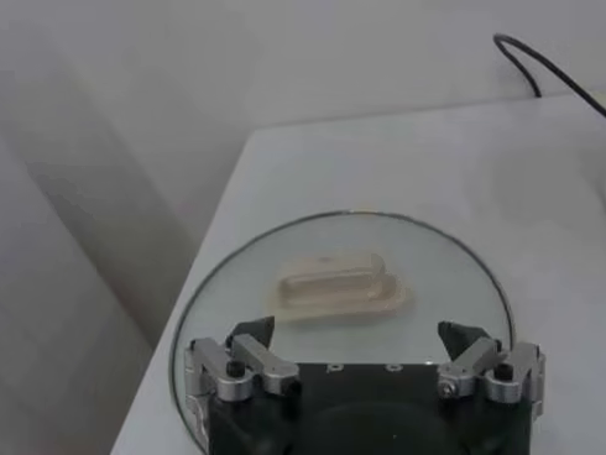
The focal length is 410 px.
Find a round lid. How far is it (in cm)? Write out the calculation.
Position in the image: (448, 289)
Edge pixels: (174, 339), (482, 262)
Apparent span = sqrt((482 - 174)^2 + (339 - 262)^2) = 317 px
Real span: about 28.1 cm
Depth = focal length * real span / apparent span = 410 * 28.1 / 317 = 36.3 cm
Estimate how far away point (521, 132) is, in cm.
55.7
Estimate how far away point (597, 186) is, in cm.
44.7
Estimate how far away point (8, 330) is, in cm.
51.5
